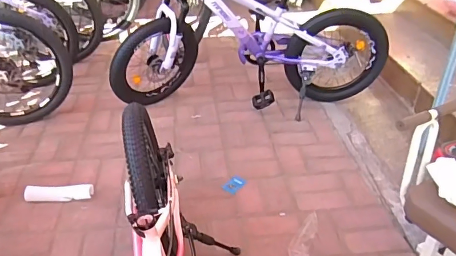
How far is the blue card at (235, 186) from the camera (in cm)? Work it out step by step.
Edge pixels: (227, 192), (241, 177)
Physical span ≈ 7.6 cm
Span in the image = √((241 - 227)² + (192 - 177)²) = 21 px
Focal length ≈ 410 px
Distance = focal length × physical span / span in the image = 410 × 7.6 / 21 = 148.4 cm
